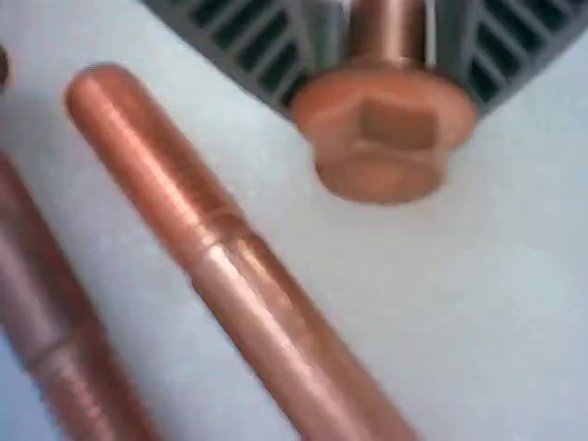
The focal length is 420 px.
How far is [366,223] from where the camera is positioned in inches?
4.58

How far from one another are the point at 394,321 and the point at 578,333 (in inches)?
2.21

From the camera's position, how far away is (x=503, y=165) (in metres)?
0.109

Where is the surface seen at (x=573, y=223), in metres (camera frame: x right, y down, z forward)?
(0.079, 0.002, 0.114)

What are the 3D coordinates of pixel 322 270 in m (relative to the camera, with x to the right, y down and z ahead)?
(0.011, 0.016, 0.121)

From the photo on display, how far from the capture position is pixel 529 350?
0.426 feet

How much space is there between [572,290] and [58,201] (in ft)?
0.488

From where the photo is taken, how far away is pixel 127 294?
0.126m

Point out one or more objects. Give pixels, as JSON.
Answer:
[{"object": "copper hex-headed bolt", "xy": [381, 129]}]

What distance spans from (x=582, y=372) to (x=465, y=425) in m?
0.041

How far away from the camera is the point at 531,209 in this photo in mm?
113

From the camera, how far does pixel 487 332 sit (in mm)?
128

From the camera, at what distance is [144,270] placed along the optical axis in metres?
0.123

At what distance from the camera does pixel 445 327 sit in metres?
0.128

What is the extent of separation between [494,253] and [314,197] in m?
0.053
